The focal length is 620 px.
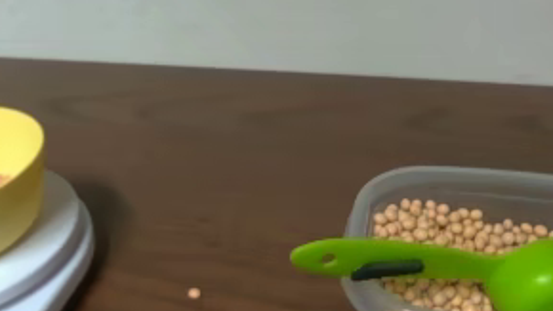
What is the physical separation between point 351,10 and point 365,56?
47 mm

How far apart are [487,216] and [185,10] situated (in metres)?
0.40

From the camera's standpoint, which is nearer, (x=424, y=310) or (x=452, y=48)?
(x=424, y=310)

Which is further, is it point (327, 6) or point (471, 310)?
point (327, 6)

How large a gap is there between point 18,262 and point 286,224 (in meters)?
0.17

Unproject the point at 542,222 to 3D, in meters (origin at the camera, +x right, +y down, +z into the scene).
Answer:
(0.137, 0.034, 0.319)

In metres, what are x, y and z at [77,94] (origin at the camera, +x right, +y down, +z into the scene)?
(-0.193, -0.059, 0.597)

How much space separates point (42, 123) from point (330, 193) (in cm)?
27.2

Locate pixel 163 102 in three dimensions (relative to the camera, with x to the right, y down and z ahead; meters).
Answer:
(-0.106, -0.050, 0.579)

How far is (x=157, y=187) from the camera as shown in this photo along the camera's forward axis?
452 millimetres

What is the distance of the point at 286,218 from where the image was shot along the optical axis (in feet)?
1.36

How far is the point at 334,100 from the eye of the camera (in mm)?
574

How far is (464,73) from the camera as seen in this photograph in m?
0.60

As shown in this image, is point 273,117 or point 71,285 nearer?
point 71,285

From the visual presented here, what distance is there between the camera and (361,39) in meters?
0.60

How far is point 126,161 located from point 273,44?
210 mm

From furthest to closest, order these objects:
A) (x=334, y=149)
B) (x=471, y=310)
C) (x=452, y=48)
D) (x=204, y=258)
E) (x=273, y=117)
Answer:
(x=452, y=48), (x=273, y=117), (x=334, y=149), (x=204, y=258), (x=471, y=310)

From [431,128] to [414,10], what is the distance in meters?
0.12

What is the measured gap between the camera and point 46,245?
1.112 feet

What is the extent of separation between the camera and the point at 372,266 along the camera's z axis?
0.25 m

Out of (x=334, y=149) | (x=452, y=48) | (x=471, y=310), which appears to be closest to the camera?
(x=471, y=310)

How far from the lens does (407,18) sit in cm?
58.1

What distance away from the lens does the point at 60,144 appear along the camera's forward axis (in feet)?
1.69
